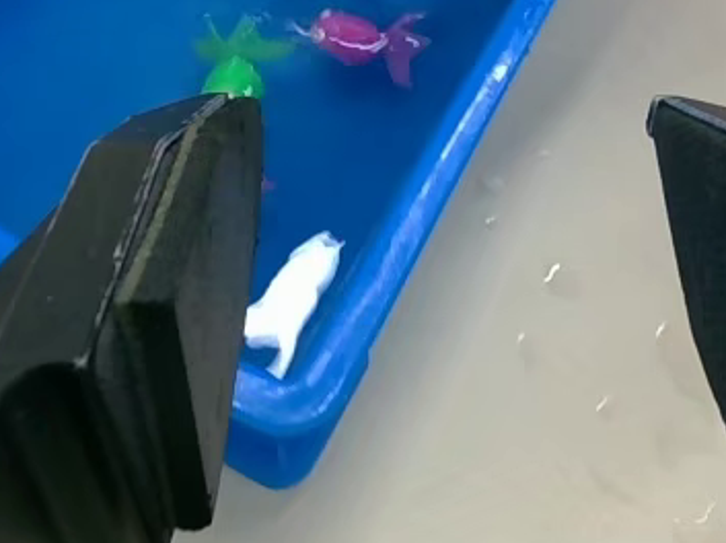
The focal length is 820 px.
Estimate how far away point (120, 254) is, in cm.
6.0
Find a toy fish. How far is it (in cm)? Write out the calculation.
Location: (352, 40)
Endpoints: (322, 14), (417, 53)
Size in the image = sqrt((417 - 322)^2 + (53 - 14)^2) = 103 px
Real size ≈ 3.4 cm
Distance = focal length * real size / size in the image = 820 * 3.4 / 103 = 27.1 cm
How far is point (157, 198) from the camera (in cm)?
6.5
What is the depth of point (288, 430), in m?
0.156
